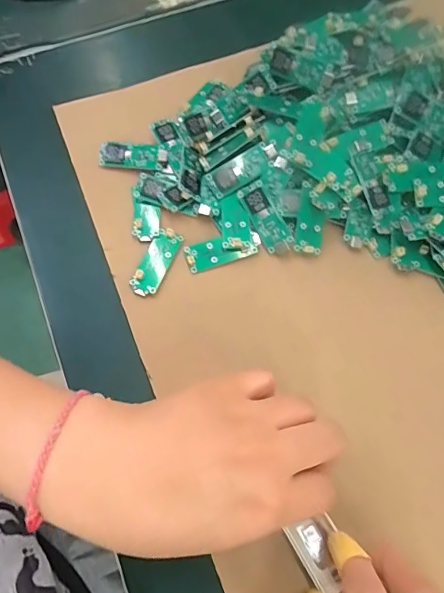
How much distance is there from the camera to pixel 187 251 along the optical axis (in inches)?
11.50

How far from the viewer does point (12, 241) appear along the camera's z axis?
3.508 feet

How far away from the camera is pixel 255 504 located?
0.174m

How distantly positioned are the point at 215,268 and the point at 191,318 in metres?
0.039

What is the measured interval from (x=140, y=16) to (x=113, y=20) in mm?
24

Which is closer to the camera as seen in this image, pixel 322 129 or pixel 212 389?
pixel 212 389

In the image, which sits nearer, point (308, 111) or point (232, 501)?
point (232, 501)

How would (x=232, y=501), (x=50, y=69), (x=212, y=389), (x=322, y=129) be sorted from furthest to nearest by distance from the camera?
(x=50, y=69) → (x=322, y=129) → (x=212, y=389) → (x=232, y=501)

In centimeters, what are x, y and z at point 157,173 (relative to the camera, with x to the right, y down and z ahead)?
(-4.7, -9.0, 31.5)

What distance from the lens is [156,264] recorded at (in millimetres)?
292

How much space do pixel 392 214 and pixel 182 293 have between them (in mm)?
153

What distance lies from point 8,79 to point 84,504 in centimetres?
34.7

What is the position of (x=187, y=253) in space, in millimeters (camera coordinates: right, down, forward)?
(-24, -29, 291)

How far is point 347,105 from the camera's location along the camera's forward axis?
0.292m

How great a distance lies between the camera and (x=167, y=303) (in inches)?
11.63

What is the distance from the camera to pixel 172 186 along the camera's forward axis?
31.1 cm

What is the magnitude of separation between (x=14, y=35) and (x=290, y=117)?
0.844ft

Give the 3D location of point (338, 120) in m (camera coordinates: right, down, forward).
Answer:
(0.081, -0.123, 0.302)

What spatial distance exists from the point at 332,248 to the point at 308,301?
4.0 cm

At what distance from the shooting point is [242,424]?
0.632 ft

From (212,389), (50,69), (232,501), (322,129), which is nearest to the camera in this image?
(232,501)

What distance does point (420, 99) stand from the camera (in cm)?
28.1

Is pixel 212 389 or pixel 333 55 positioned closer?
pixel 212 389
